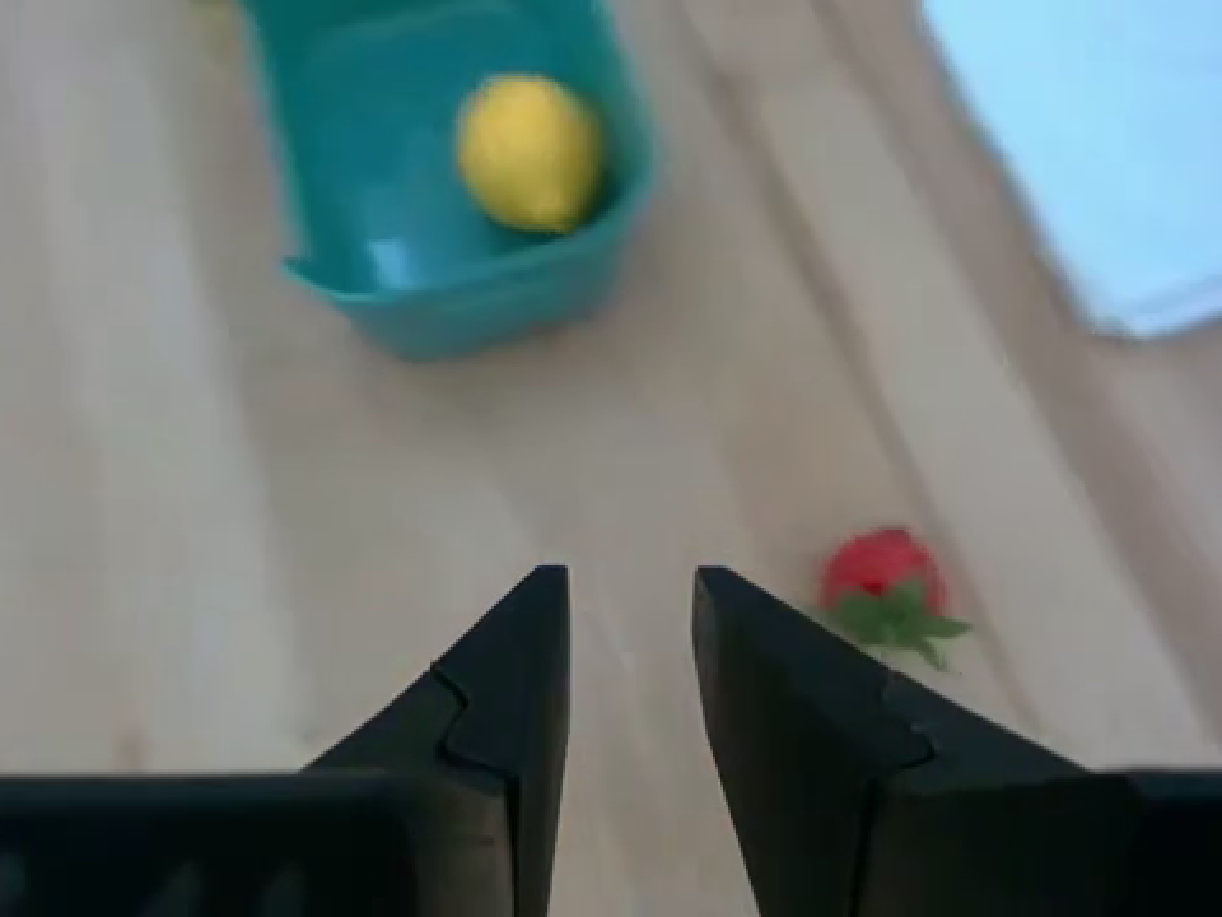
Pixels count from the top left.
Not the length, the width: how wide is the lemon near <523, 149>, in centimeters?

4.2cm

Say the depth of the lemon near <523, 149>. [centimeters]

23.6cm

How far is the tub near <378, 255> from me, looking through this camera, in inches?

10.6in

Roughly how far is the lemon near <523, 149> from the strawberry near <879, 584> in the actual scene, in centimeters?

15.4cm

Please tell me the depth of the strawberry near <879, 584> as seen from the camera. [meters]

0.209m

